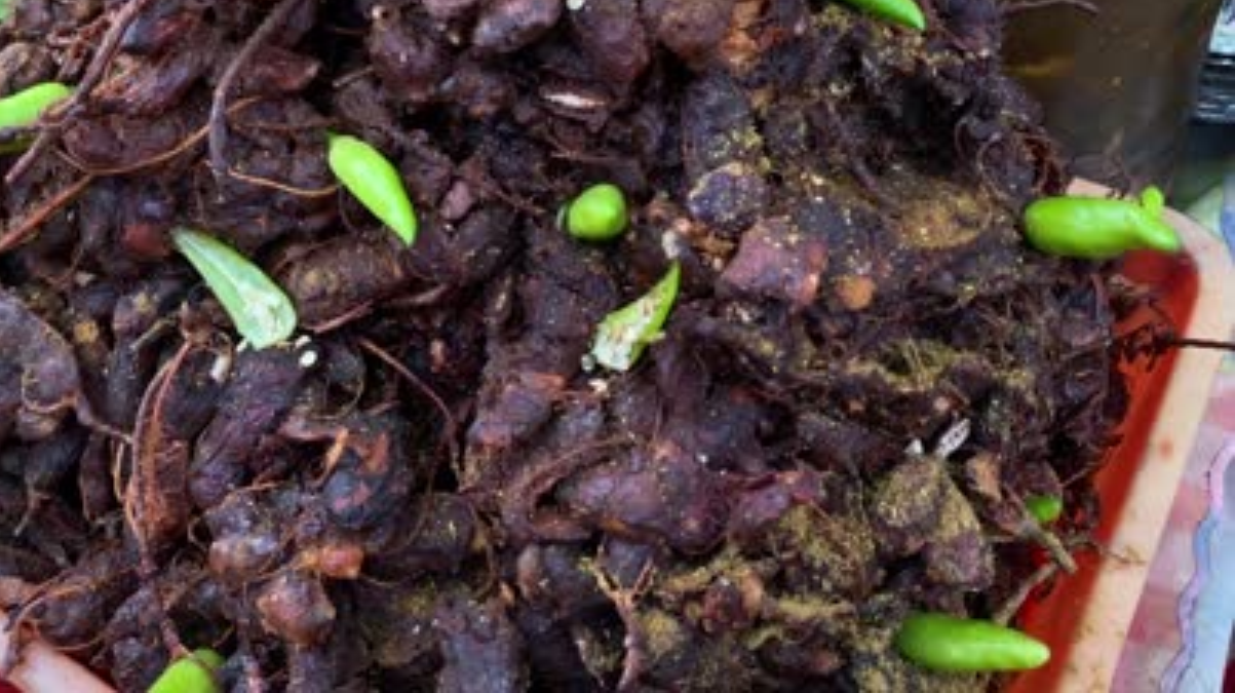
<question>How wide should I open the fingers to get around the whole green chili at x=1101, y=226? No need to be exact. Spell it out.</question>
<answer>two centimetres</answer>
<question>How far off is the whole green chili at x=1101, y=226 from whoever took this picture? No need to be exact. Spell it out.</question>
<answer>sixty-eight centimetres</answer>
